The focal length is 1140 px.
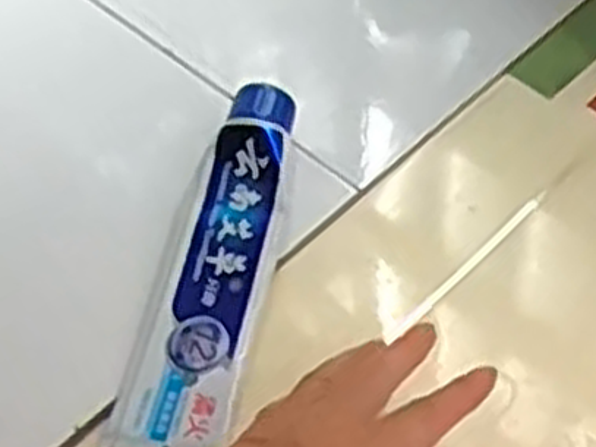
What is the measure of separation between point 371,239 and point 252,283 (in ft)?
0.225

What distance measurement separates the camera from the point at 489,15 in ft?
3.640

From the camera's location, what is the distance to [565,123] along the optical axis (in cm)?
58.5

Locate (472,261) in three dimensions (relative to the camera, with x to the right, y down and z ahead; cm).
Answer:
(8.2, 1.8, 53.6)

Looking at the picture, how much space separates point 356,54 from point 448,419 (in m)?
0.726

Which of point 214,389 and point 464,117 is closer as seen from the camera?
point 214,389

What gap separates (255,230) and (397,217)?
0.075 meters

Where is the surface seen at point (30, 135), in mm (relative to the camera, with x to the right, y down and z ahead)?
(-199, -65, 854)

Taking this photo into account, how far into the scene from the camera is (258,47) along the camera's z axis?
105.9 cm

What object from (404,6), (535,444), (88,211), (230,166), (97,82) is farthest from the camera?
(404,6)

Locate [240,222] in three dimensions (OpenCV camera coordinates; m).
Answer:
(-0.027, -0.001, 0.535)

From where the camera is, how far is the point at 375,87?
3.748ft

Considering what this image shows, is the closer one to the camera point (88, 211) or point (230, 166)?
point (230, 166)

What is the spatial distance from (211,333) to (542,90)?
0.726 ft

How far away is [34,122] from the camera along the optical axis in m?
0.838

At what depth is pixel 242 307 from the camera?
0.514 m

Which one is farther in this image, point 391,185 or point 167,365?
point 391,185

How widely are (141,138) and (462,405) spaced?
1.778 feet

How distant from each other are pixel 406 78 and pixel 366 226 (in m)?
0.608

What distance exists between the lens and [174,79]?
897 mm

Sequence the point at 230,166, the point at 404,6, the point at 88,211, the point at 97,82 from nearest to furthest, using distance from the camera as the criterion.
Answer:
the point at 230,166, the point at 97,82, the point at 88,211, the point at 404,6

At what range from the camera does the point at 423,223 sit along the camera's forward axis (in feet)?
1.851

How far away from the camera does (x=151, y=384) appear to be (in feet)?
1.602
